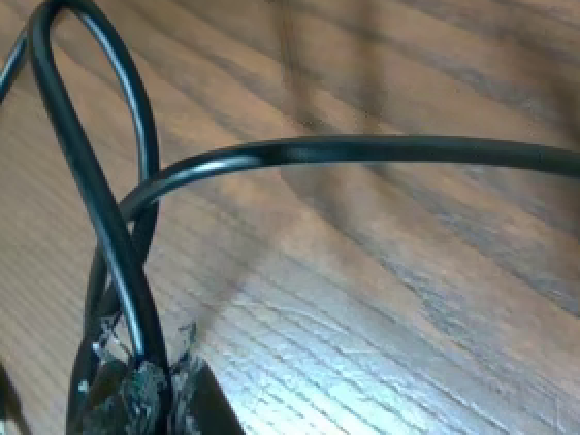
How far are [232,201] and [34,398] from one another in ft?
0.339

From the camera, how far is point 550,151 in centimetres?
16.4

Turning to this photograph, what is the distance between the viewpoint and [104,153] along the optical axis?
22.2 cm

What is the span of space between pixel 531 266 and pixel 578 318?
0.045 feet

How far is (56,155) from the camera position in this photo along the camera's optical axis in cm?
23.2

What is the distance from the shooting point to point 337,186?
186 millimetres

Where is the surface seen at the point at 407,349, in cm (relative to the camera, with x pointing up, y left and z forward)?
(-3.2, -2.7, 17.4)

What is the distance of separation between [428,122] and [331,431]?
0.269ft

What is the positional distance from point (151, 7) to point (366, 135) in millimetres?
90

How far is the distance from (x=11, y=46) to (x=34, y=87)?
0.024 meters

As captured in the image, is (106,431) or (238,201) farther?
(238,201)

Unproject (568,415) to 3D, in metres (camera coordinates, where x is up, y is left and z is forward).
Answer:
(-0.042, -0.057, 0.159)

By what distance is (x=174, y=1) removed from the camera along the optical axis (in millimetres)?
216

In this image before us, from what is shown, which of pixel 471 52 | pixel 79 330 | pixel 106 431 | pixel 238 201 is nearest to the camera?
pixel 106 431

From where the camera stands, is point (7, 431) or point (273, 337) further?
point (7, 431)

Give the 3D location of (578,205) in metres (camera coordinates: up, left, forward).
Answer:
(0.003, -0.061, 0.162)

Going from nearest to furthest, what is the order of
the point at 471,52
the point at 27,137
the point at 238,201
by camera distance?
the point at 471,52 < the point at 238,201 < the point at 27,137

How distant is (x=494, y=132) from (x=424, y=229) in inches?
1.10

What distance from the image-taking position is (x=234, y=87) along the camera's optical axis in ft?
0.664

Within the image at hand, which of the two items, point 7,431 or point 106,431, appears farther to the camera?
point 7,431

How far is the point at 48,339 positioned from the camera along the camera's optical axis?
0.739ft

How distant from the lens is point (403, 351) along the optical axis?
174 millimetres

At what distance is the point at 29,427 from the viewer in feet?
0.739
